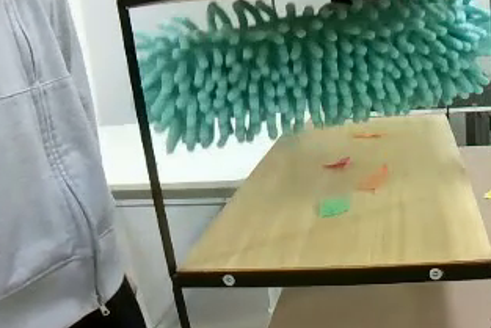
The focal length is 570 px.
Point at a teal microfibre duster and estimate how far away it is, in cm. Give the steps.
Location: (312, 66)
Edge pixels: (308, 7), (323, 124)
Span in pixels = sqrt((323 - 308)^2 + (124 - 7)^2) = 118 px
Physical span ≈ 8.3 cm
Distance = focal length * physical span / span in pixels = 570 * 8.3 / 118 = 40.1 cm
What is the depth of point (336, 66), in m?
0.381
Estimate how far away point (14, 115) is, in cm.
50.5
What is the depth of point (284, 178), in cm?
50.2
